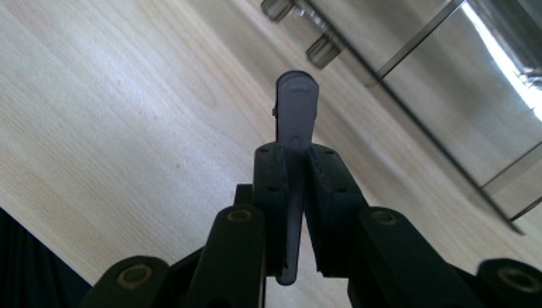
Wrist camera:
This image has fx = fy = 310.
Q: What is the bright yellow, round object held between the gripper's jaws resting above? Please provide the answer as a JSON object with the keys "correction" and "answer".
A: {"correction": "The object held between the jaws is dark and elongated, not bright yellow and round.", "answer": "It is above a light surface with a wood-grain pattern."}
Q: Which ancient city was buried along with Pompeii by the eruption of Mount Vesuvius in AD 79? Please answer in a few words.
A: Herculaneum
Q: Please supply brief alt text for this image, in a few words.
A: Black gripper holding a dark, slender object
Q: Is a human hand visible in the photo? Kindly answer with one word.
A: No
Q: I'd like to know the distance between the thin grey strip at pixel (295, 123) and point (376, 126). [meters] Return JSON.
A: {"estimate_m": 0.092}
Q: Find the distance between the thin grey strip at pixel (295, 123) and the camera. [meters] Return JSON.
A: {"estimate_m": 0.094}
